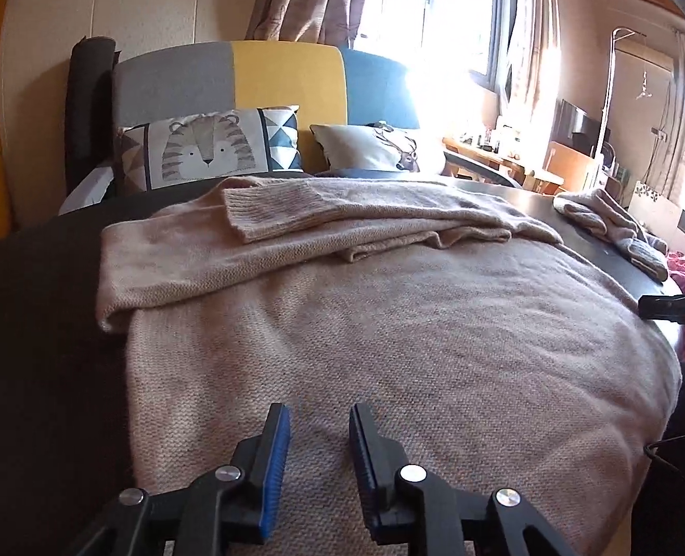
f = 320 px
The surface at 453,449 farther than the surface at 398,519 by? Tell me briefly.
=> The surface at 453,449 is 0.05 m farther back.
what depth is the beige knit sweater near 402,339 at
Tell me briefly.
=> I'd estimate 0.17 m.
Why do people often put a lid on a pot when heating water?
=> A lid keeps the heat in, so the water boils faster.
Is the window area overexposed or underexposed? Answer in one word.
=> Overexposed
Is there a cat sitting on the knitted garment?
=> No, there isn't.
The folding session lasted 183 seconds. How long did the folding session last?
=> 183 seconds
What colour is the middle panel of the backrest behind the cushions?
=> The middle panel is yellow.
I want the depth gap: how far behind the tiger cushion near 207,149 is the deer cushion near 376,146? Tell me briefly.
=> Something like 0.20 m.
